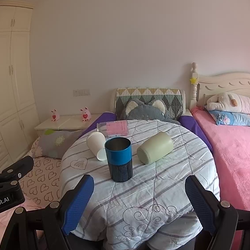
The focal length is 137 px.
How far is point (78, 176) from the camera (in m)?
0.381
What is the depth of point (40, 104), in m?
1.712
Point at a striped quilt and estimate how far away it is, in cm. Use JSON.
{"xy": [141, 193], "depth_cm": 32.7}
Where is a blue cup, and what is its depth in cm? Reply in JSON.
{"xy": [118, 159], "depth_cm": 32.3}
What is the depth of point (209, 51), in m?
1.095
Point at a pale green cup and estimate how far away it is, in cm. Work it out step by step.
Location: (155, 150)
Opposite edges: (139, 159), (171, 137)
Apparent size = √((171 - 139)² + (159 - 137)²) = 39 px
Actual size ≈ 12.4 cm
Distance = focal length · actual size / apparent size = 137 · 12.4 / 39 = 43.6 cm
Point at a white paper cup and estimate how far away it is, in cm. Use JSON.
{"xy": [96, 144], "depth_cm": 44.6}
